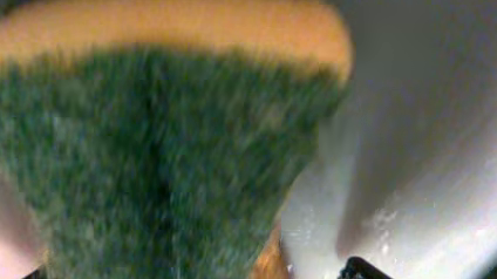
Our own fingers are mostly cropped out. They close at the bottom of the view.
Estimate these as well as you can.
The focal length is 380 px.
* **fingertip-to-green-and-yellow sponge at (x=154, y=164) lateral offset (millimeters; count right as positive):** -8
